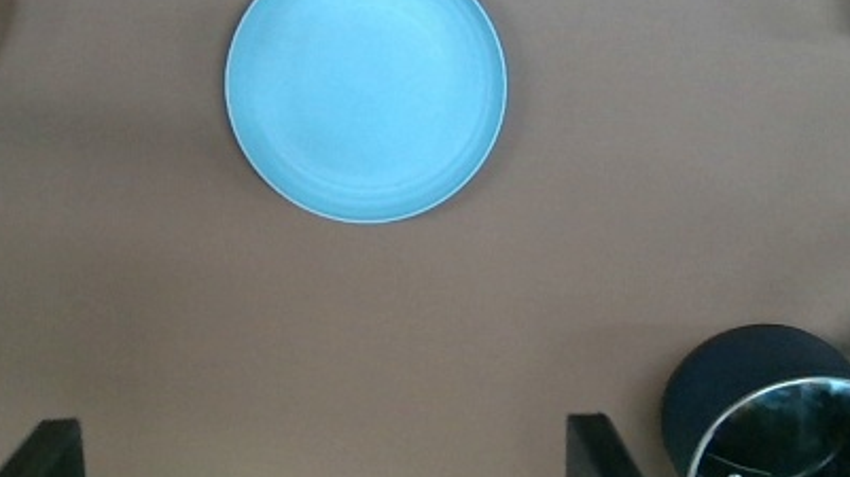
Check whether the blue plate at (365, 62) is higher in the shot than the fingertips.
Yes.

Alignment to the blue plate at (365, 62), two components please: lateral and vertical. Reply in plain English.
It needs 0.3 cm right and 5.7 cm up.

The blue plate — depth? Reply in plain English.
The depth is 59.9 cm.

